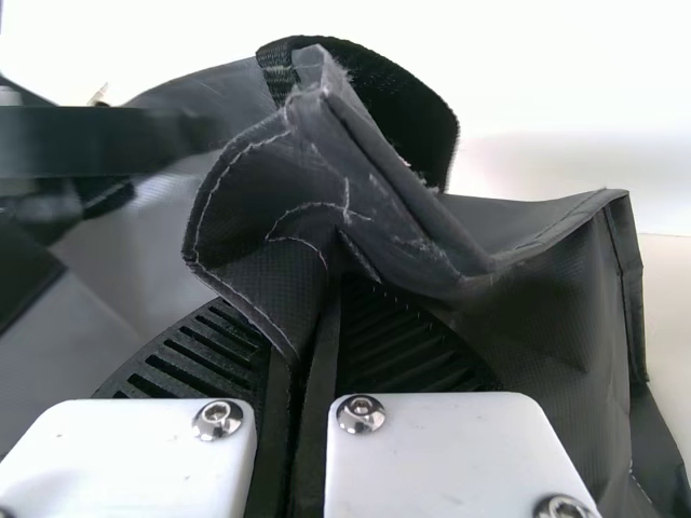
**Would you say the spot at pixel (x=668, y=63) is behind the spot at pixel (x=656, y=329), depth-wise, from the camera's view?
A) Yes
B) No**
B

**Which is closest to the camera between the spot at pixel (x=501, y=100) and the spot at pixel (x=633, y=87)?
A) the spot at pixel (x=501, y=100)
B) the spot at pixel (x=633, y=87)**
B

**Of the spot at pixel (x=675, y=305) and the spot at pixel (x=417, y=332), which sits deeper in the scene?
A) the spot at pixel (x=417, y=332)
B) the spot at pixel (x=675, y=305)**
B

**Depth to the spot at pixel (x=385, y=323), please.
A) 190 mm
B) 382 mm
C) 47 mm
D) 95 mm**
D

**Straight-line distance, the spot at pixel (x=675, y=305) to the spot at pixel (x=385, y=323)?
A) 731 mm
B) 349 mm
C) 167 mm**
B

